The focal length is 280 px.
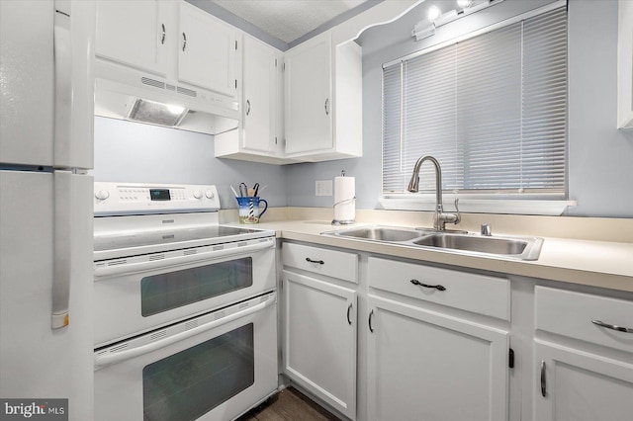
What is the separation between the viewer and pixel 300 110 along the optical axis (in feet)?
6.80

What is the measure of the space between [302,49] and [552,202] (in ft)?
5.92

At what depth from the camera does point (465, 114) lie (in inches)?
64.3

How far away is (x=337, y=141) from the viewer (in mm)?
1889

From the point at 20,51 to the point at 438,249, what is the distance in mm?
1304

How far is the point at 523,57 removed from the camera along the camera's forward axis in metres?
1.44

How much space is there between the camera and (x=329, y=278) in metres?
1.42

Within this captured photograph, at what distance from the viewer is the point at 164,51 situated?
148cm

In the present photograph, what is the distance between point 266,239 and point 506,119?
1428 millimetres

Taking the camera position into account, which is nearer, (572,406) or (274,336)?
(572,406)

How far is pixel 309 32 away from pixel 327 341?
231 cm

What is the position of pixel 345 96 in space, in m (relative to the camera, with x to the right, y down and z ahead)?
(0.20, -0.79, 1.95)

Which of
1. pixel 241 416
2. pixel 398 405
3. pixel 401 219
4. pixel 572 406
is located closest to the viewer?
pixel 572 406

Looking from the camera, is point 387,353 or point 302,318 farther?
point 302,318

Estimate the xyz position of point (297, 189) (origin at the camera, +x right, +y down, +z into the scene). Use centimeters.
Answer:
(-17, -19, 251)

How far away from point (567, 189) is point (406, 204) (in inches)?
31.1

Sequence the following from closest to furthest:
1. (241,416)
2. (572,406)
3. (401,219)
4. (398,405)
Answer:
(572,406) < (398,405) < (241,416) < (401,219)

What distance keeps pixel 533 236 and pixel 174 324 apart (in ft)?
5.49

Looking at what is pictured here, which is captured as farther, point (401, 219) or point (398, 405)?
point (401, 219)

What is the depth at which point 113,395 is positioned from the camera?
39.3 inches

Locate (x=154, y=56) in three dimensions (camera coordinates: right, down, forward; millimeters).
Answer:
(-825, -784, 1442)

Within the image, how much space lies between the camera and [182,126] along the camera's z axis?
1.83 meters

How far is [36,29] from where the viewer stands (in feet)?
2.13
